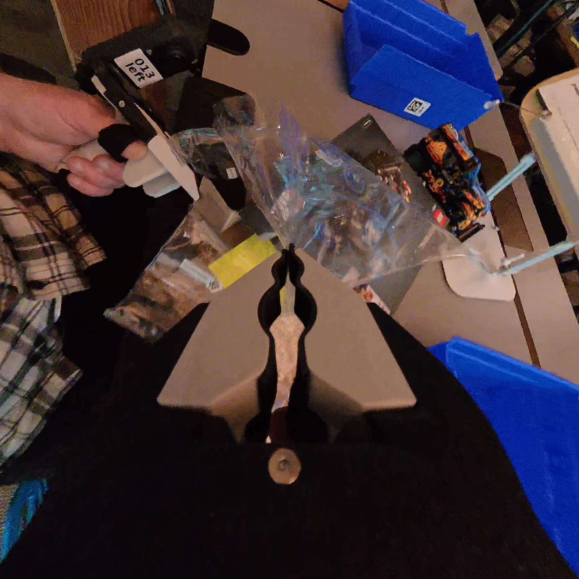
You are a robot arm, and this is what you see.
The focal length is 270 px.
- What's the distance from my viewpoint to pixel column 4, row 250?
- Approx. 20.5 centimetres.
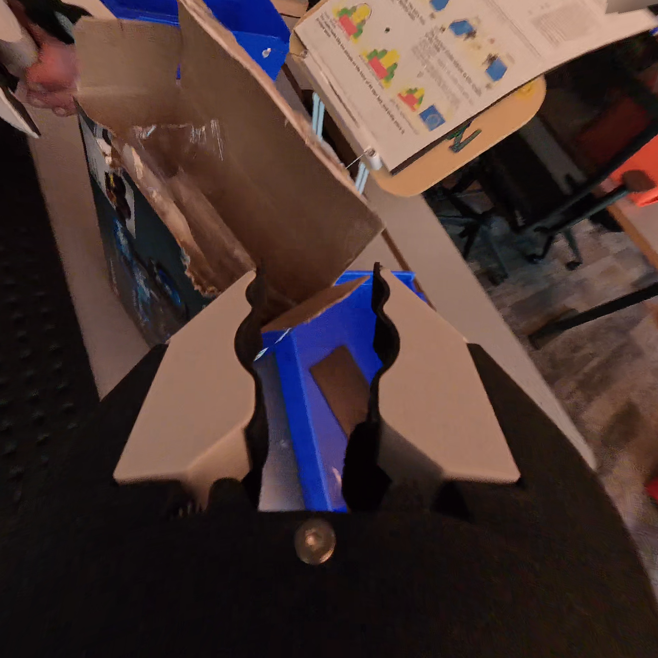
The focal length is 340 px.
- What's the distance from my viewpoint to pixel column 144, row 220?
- Approx. 21.2 centimetres.
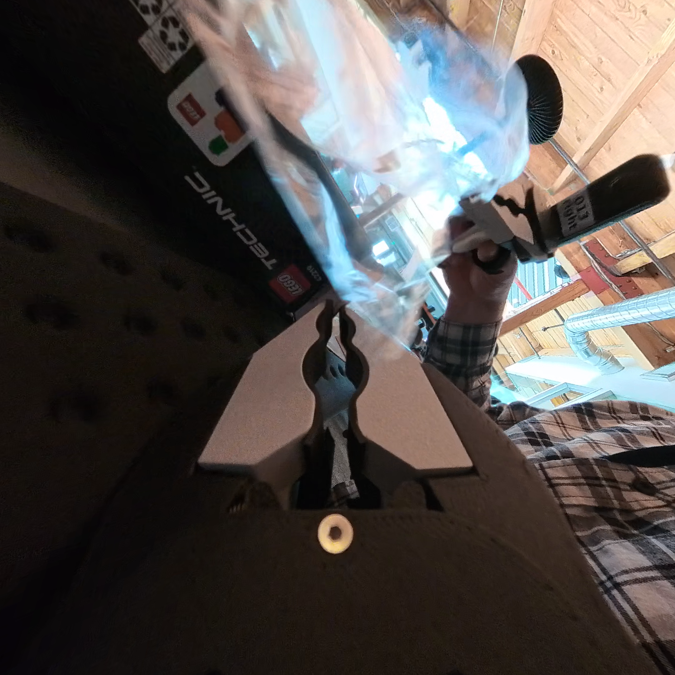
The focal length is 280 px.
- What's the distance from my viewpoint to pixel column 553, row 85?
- Approx. 128.1 centimetres.
